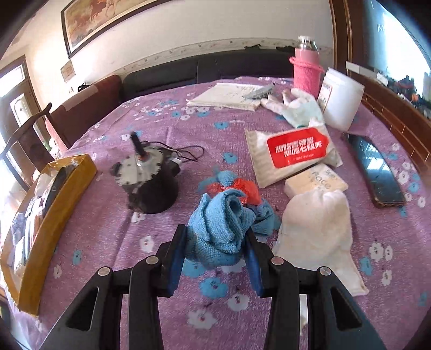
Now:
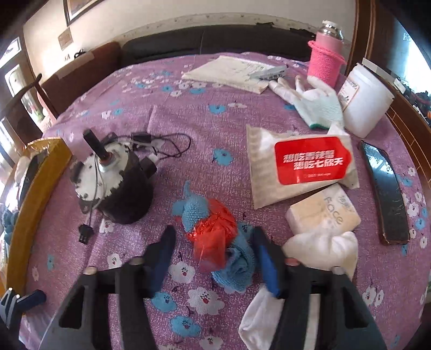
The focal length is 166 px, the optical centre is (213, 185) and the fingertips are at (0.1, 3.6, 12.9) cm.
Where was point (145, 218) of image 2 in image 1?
[173, 207]
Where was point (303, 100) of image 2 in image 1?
[289, 109]
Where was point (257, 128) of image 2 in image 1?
[253, 131]
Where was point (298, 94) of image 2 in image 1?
[285, 105]
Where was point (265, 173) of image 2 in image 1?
[263, 163]
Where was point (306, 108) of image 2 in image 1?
[292, 115]
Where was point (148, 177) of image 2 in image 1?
[174, 176]
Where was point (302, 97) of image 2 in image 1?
[288, 106]
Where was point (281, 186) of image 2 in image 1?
[277, 169]
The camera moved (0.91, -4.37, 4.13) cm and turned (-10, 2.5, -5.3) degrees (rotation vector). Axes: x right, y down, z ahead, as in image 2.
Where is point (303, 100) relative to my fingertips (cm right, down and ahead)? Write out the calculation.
Match in image 1: (289, 109)
Lens distortion: too large to triangulate
Estimated depth ≈ 19.8 cm
Right of the camera ≈ 13.7 cm
Down from the camera ≈ -13.0 cm
From the fingertips = (right, down, depth) - fingertips = (13.7, -13.0, 19.8) - (0.1, 3.6, 12.9) = (13.6, -16.6, 6.9) cm
Between the fingers? no
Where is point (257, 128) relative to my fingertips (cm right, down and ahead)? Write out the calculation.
Match in image 1: (253, 131)
Lens distortion: small
Without the rotation = (253, 131) rotated by (10, -2.5, 5.3) degrees = (255, 101)
Parallax in y = 101 - 128 = -27 px
Pixels from centre = 101 - 185 = -84 px
Depth = (focal length · move down - pixels from centre · move ahead) / parallax = (166 · (-4.37) - (-84) · 4.13) / (-27) = (-725.42 - (-346.92)) / (-27) = -378.5 / (-27) = 14.0 cm
Right of the camera ≈ 4.1 cm
Down from the camera ≈ -5.2 cm
From the fingertips = (right, down, depth) - fingertips = (4.1, -5.2, 14.0) - (0.1, 3.6, 12.9) = (4.0, -8.8, 1.1) cm
Between the fingers? no
